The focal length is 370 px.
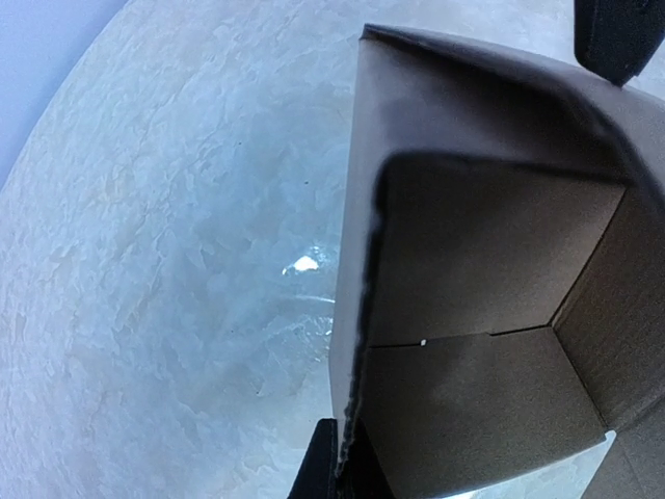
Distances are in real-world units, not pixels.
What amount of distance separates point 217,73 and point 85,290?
0.218 metres

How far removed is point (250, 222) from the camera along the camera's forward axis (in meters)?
0.236

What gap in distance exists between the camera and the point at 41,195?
313 millimetres

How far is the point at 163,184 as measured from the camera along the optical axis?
0.857 feet

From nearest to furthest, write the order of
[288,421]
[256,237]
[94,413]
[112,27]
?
[288,421] → [256,237] → [94,413] → [112,27]

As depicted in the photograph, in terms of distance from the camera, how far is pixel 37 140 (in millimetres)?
334

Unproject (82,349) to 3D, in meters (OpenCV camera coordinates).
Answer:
(-0.223, 0.088, 0.265)

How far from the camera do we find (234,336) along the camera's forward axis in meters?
0.228

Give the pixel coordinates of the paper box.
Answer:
[468, 261]

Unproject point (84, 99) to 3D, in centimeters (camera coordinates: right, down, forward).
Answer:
(-27.3, -16.5, 31.5)

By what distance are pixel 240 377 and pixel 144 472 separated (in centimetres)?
13.6

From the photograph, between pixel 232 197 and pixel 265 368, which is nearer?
pixel 265 368

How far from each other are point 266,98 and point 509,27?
186 mm

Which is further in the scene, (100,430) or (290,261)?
(100,430)

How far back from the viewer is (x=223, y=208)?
24.3 centimetres

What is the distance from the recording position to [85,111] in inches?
12.21

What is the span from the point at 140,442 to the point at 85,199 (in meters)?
0.221

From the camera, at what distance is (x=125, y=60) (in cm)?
30.5
